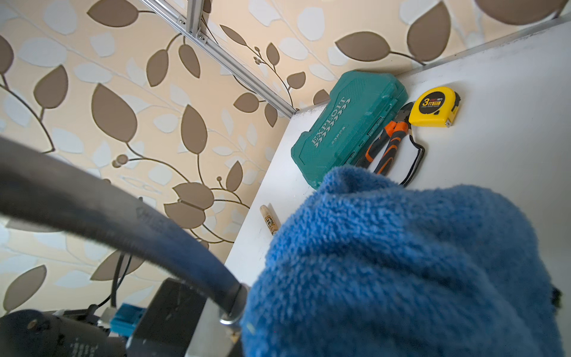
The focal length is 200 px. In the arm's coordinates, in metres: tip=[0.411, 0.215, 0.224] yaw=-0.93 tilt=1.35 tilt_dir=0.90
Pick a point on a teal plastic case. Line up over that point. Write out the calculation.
Teal plastic case: pixel (367, 95)
Where the gripper would land: (459, 339)
Error right in the picture ≈ 0.040 m (as if seen from straight overhead; perspective puts the point's pixel left of the landing spot)
Error up in the picture ≈ 0.333 m
Picture right, in the arm's axes = (cos(yaw), sin(yaw)) = (cos(-0.93), sin(-0.93)) = (0.598, -0.802)
Picture up, in the arm's axes = (-sin(yaw), cos(yaw)) = (0.802, 0.598)
Move = error right * picture right + error up * picture up = 0.040 * (0.598, -0.802) + 0.333 * (0.802, 0.598) = (0.291, 0.167) m
Goal = tip + move = (0.411, 0.215) + (0.291, 0.167) = (0.702, 0.382) m
Length of the move = sqrt(0.291^2 + 0.167^2) = 0.336 m
Lined up before moving (within 0.02 m)? 0.336 >= 0.02, so no
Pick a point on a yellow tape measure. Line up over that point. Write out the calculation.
Yellow tape measure: pixel (435, 109)
Where the gripper would land: (459, 339)
Error right in the picture ≈ 0.103 m (as if seen from straight overhead; perspective puts the point's pixel left of the landing spot)
Error up in the picture ≈ 0.237 m
Picture right, in the arm's axes = (cos(yaw), sin(yaw)) = (cos(-0.93), sin(-0.93)) = (0.598, -0.802)
Picture up, in the arm's axes = (-sin(yaw), cos(yaw)) = (0.802, 0.598)
Move = error right * picture right + error up * picture up = 0.103 * (0.598, -0.802) + 0.237 * (0.802, 0.598) = (0.252, 0.059) m
Goal = tip + move = (0.411, 0.215) + (0.252, 0.059) = (0.663, 0.274) m
Length of the move = sqrt(0.252^2 + 0.059^2) = 0.259 m
Lined up before moving (within 0.02 m)? 0.259 >= 0.02, so no
